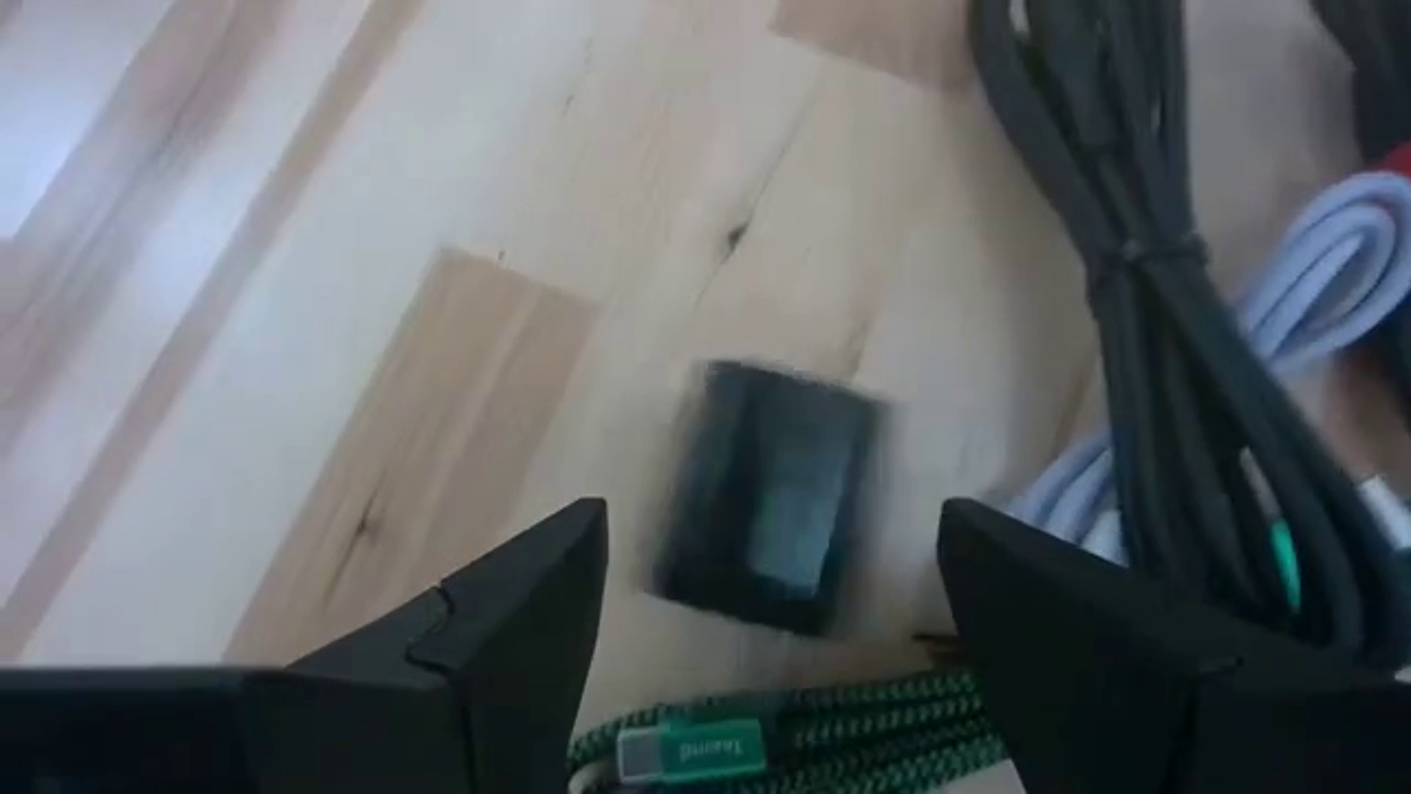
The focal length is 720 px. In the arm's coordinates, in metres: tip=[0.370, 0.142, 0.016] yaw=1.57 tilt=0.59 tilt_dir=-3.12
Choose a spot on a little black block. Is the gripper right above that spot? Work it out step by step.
Little black block: at (761, 490)
Where the gripper would land: (767, 534)
Offset right in the image: about 0.000 m
Offset up in the image: about 0.008 m
Image right, in the arm's axes = (cos(yaw), sin(yaw)) = (cos(1.57), sin(1.57)) = (0.001, 1.000)
Image up, in the arm's axes = (-sin(yaw), cos(yaw)) = (-1.000, 0.001)
Move = offset right * image right + offset up * image up = 0.000 * (0.001, 1.000) + 0.008 * (-1.000, 0.001) = (-0.008, 0.000) m
Target = tip + move = (0.370, 0.142) + (-0.008, 0.000) = (0.362, 0.142) m
Length of the move = sqrt((-0.008)^2 + 0.000^2) = 0.008 m
Lined up (within 0.02 m)? 0.008 < 0.02, so yes
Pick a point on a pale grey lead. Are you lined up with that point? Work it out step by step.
Pale grey lead: at (1323, 245)
Where the gripper would land: (767, 534)
Offset right in the image: about 0.097 m
Offset up in the image: about 0.049 m
Image right, in the arm's axes = (cos(yaw), sin(yaw)) = (cos(1.57), sin(1.57)) = (0.001, 1.000)
Image up, in the arm's axes = (-sin(yaw), cos(yaw)) = (-1.000, 0.001)
Move = offset right * image right + offset up * image up = 0.097 * (0.001, 1.000) + 0.049 * (-1.000, 0.001) = (-0.049, 0.097) m
Target = tip + move = (0.370, 0.142) + (-0.049, 0.097) = (0.321, 0.239) m
Length of the move = sqrt((-0.049)^2 + 0.097^2) = 0.109 m
Lined up (within 0.02 m)? 0.109 >= 0.02, so no
